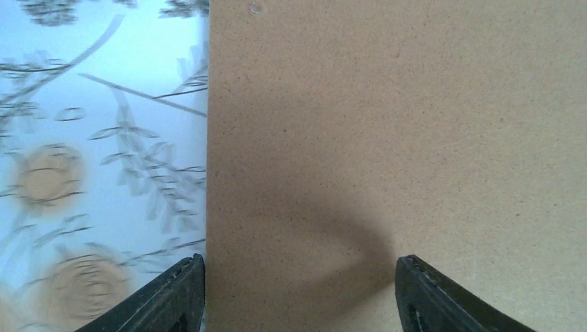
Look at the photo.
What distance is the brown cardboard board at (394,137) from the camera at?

0.101 meters

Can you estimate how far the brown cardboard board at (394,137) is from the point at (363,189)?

0.020 meters

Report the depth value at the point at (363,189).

0.100 meters

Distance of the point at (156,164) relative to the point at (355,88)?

0.069 meters

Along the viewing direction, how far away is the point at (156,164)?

0.093 meters

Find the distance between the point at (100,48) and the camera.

0.091 meters

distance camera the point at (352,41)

0.100 meters

